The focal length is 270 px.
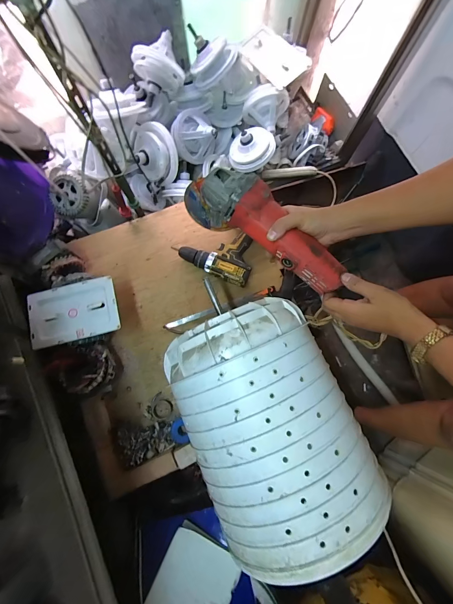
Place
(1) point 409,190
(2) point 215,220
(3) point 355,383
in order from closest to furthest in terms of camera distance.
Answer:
(1) point 409,190, (2) point 215,220, (3) point 355,383

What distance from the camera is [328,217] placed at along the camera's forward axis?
389mm

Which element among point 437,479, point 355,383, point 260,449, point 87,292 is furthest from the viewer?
point 355,383

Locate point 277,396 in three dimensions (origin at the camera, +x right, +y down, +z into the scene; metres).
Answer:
(0.075, 0.139, 0.404)

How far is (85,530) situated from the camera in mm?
546

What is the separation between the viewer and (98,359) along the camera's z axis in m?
0.63

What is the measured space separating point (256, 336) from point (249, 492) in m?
0.22

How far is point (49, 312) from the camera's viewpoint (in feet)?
1.99

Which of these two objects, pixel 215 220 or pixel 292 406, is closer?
pixel 292 406

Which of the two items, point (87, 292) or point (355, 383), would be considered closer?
point (87, 292)

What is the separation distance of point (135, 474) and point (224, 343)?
41.5 cm

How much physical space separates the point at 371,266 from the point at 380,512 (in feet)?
2.90

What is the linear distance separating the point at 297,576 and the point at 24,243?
87.8cm

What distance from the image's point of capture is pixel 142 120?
0.84 metres

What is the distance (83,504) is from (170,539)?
0.23 meters

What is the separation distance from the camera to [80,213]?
0.75 metres

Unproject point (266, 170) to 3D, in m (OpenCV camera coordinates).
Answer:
(0.141, -0.460, 0.961)

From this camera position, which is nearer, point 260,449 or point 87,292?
point 260,449

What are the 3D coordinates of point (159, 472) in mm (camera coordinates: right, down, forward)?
(-151, 384, 620)

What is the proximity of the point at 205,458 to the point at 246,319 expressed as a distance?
0.766 ft

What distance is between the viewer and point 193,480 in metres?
0.76

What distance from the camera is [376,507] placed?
1.284 feet

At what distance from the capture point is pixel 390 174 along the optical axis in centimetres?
96.4
